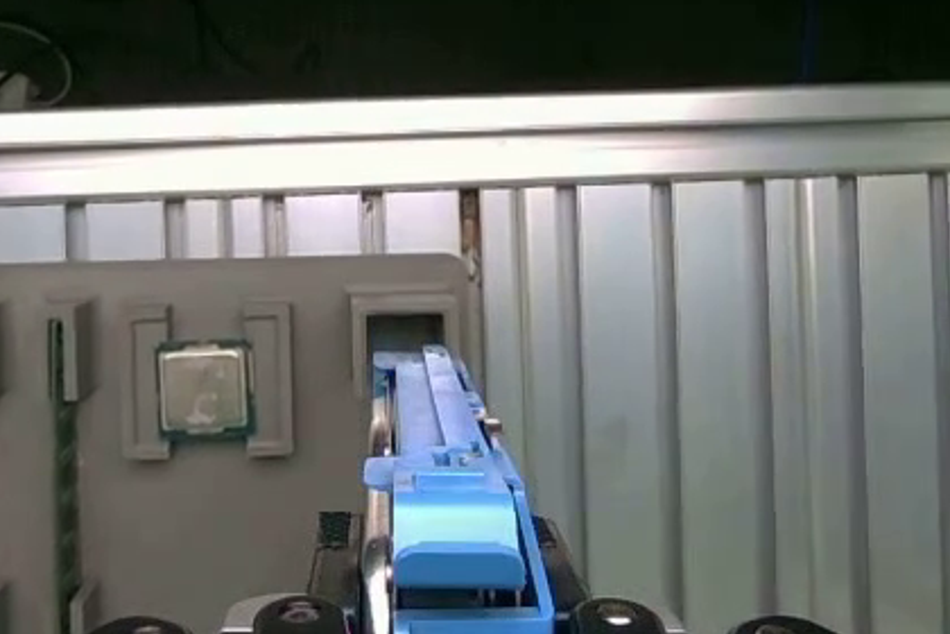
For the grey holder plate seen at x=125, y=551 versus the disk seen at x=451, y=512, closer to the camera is the disk.
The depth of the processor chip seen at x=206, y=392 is 34.1 cm.
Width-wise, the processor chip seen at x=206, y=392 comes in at 3.5 cm.
